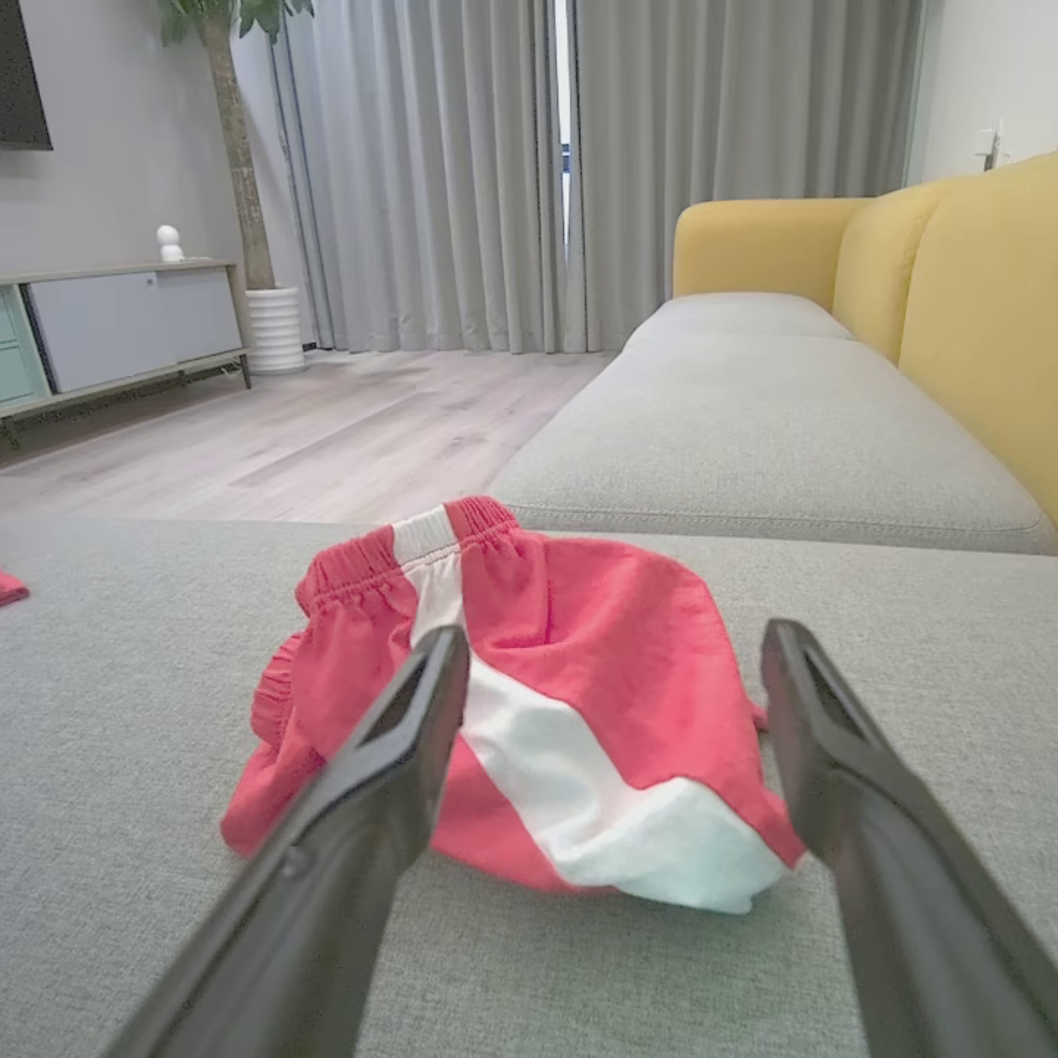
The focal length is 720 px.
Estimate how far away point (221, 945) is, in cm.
6.4
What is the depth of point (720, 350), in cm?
123.9
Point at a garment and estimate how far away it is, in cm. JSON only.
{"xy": [607, 795], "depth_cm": 21.4}
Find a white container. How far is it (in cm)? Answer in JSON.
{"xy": [274, 303], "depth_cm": 312.4}
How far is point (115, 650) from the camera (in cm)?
35.3
